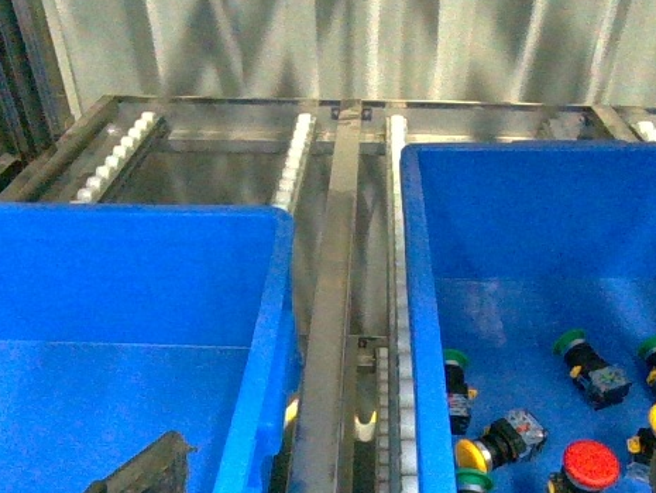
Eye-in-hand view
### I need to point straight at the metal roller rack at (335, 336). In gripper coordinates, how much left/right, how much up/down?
left: 1in; down: 8in

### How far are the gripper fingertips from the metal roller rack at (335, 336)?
18in

